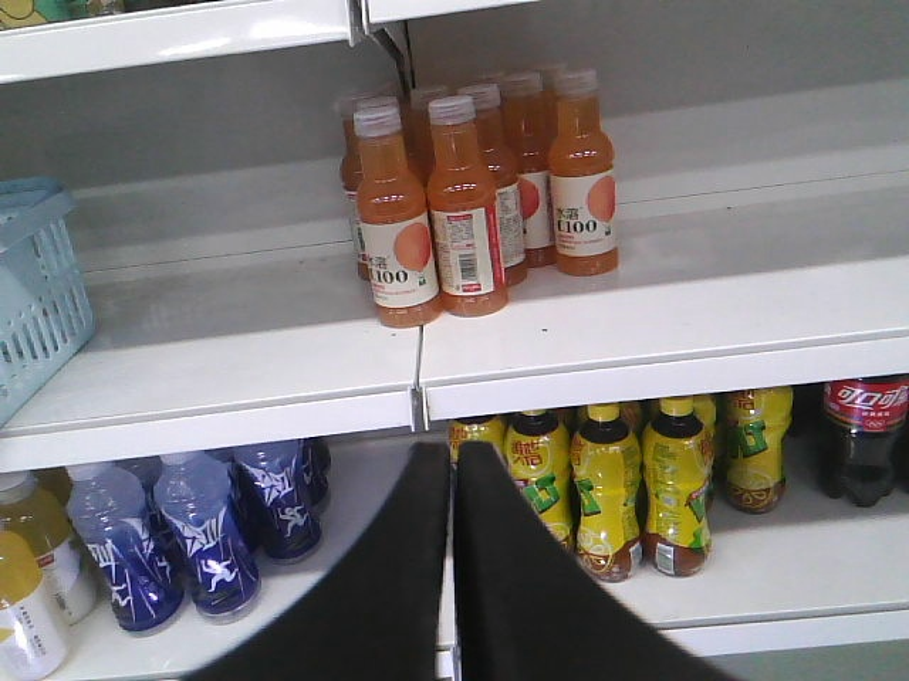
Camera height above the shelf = 299 millimetres
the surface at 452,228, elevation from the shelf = 89 millimetres
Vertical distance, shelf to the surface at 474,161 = 143 millimetres
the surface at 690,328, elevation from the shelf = 0 millimetres
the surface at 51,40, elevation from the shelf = 288 millimetres
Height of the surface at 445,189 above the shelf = 123 millimetres
